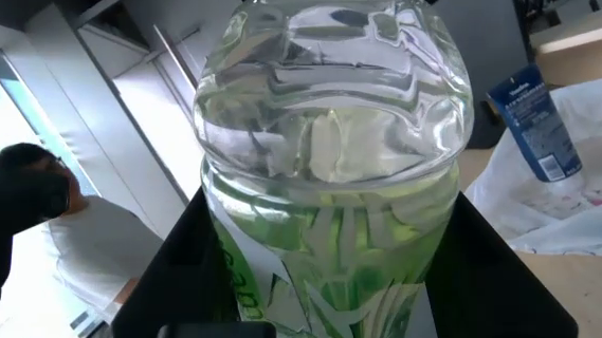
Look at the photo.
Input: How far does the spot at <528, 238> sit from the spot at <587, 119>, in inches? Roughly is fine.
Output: 10 inches.
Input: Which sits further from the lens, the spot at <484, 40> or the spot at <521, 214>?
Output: The spot at <484, 40>.
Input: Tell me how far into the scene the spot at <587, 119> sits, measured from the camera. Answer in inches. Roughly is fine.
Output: 21 inches.
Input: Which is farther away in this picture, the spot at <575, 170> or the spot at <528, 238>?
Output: The spot at <575, 170>.
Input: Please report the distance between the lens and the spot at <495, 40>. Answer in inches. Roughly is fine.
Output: 31 inches.
